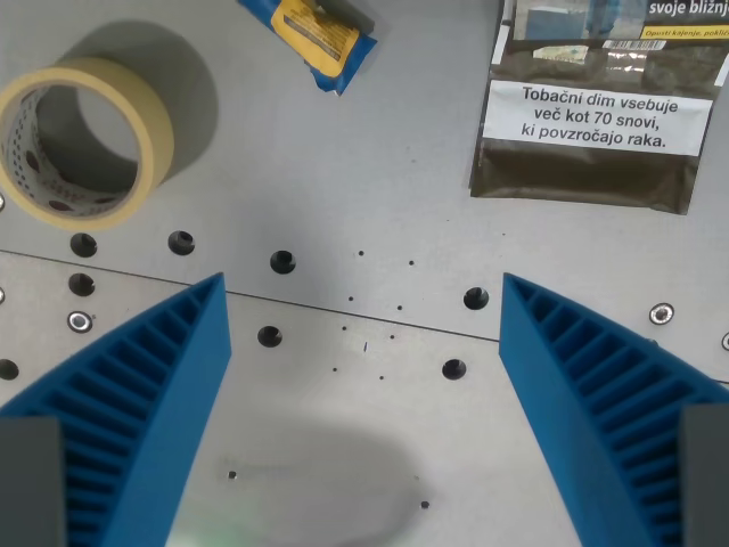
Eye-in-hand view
I want to know how far the dark tobacco pouch located at (598, 108) is from the camera. Use centimeters. Roughly is fine. approximately 43 centimetres
Tell me which of the grey metal table located at (365, 194) and the spot at (10, 89) sits nearer to the lens. the spot at (10, 89)
Order the spot at (139, 299) and the blue bag located at (316, 34) by distance to the camera: which is closest? the blue bag located at (316, 34)
